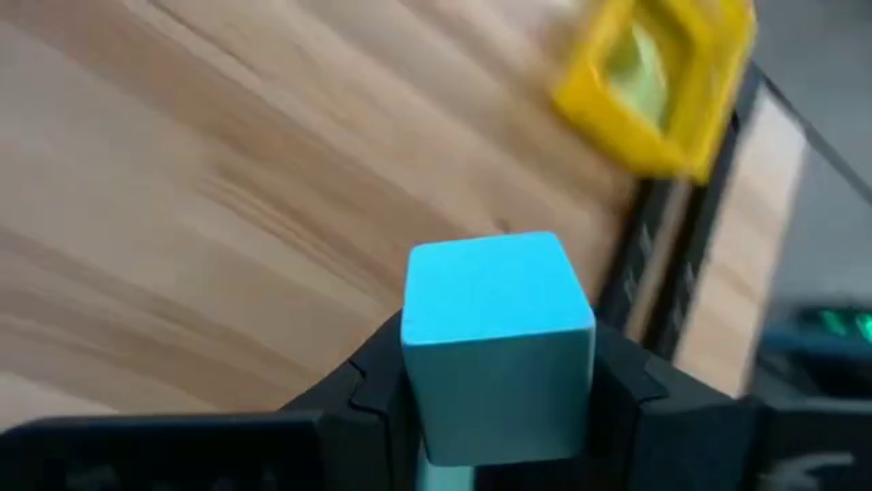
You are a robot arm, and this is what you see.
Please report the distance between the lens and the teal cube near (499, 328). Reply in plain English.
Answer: Relative to the camera, the teal cube near (499, 328) sits at a depth of 7.2 cm.
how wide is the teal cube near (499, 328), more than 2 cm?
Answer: Yes
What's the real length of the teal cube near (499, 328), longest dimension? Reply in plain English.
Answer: Lengthwise, the teal cube near (499, 328) comes in at around 4.6 cm.
